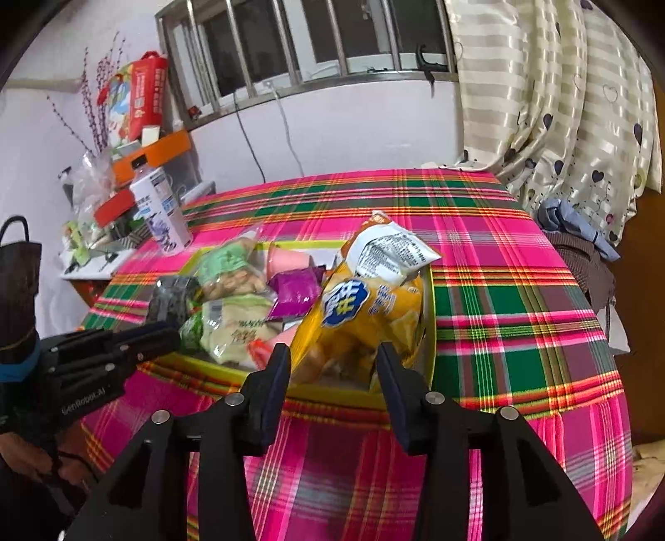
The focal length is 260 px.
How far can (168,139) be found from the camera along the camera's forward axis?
1.859 feet

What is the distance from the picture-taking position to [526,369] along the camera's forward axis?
0.149m

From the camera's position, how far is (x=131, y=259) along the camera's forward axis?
43.7cm

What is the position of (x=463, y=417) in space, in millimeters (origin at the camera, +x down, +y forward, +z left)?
(42, 64, -41)

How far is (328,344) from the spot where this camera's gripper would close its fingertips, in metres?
0.015

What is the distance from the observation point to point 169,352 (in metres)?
0.157

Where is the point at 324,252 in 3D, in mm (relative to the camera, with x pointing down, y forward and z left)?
(-31, 264, 8)

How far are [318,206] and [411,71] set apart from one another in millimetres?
468

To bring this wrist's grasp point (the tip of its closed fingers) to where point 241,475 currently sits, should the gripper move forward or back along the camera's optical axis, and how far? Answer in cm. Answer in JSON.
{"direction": "back", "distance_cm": 8.1}

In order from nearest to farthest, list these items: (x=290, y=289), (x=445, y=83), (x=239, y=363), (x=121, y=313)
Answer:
(x=239, y=363) → (x=290, y=289) → (x=121, y=313) → (x=445, y=83)

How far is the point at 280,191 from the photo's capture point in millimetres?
501

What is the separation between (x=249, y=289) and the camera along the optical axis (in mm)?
229

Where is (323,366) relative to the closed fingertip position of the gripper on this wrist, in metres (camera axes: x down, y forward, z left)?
(0.013, 0.017, 0.006)

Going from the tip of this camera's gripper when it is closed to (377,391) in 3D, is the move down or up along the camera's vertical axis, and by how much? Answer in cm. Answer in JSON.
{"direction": "down", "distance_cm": 2.7}

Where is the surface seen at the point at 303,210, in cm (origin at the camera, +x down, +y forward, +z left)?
(-11.9, 40.7, 4.7)

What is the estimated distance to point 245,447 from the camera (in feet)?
0.208

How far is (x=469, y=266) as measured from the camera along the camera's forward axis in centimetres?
24.4

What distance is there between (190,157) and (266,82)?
1.183ft

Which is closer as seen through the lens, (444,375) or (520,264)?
(444,375)

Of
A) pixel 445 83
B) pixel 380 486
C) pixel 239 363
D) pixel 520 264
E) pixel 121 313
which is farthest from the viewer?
pixel 445 83

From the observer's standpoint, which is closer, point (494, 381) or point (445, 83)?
point (494, 381)

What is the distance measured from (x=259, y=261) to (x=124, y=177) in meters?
0.763

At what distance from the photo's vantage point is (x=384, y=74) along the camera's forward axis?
18.96 inches

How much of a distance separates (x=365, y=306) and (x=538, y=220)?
2.362ft

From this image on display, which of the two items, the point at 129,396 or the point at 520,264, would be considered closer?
the point at 129,396

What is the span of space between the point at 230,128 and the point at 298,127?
8.91 inches

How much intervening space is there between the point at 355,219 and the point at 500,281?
21.4 cm
